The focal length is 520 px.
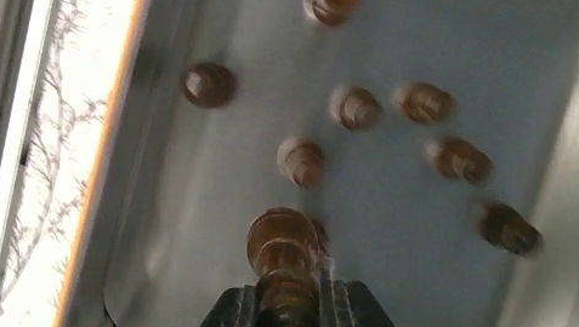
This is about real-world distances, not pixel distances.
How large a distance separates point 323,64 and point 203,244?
0.082 m

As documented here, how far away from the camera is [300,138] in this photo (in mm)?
195

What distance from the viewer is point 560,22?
0.192 meters

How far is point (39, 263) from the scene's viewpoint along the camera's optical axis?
20.4 cm

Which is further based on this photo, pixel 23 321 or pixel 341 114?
pixel 23 321

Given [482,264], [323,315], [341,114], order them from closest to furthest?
1. [323,315]
2. [341,114]
3. [482,264]

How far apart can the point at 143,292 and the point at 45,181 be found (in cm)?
5.7

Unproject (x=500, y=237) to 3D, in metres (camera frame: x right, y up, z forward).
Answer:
(0.074, -0.026, 0.186)

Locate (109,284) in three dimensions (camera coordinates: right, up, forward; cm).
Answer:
(-6.8, -4.6, 20.1)

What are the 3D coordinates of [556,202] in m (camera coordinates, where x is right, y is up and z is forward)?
(0.103, -0.015, 0.203)

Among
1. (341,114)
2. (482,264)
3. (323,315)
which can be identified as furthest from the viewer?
(482,264)

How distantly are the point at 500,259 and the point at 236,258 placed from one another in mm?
103

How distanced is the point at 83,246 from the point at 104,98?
66 millimetres

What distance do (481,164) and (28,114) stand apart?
165 millimetres

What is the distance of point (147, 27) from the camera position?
0.177 metres

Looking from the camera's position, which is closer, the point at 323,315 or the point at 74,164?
the point at 323,315

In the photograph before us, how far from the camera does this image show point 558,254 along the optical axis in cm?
20.7

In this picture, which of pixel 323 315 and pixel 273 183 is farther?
pixel 273 183

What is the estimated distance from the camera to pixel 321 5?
178mm

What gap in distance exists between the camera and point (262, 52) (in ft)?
0.622

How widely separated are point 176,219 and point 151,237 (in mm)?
12

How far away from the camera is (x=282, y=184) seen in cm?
19.8

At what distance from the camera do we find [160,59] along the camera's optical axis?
18.8cm
